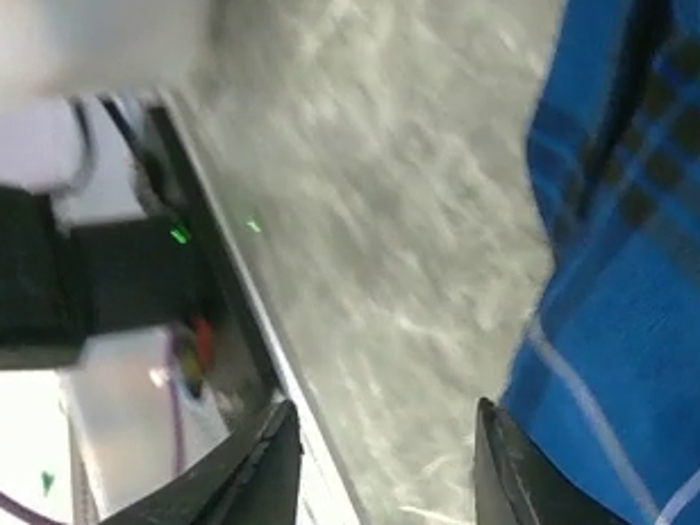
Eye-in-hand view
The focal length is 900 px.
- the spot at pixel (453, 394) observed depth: 29.5 centimetres
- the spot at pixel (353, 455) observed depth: 37.4 centimetres
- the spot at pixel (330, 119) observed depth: 34.7 centimetres
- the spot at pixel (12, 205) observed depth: 43.5 centimetres
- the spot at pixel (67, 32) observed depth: 39.1 centimetres
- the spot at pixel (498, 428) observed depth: 12.5 centimetres
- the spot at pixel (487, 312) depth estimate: 27.1 centimetres
